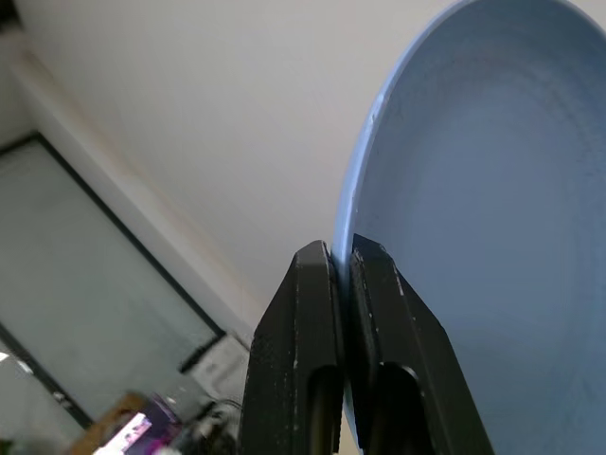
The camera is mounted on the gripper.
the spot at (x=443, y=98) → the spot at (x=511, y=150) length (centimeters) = 4.6
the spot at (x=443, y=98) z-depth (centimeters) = 12.5
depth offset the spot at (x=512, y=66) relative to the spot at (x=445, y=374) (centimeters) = 7.8
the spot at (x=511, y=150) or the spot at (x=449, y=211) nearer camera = spot at (x=449, y=211)
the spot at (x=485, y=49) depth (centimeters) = 12.8
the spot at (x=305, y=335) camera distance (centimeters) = 6.4
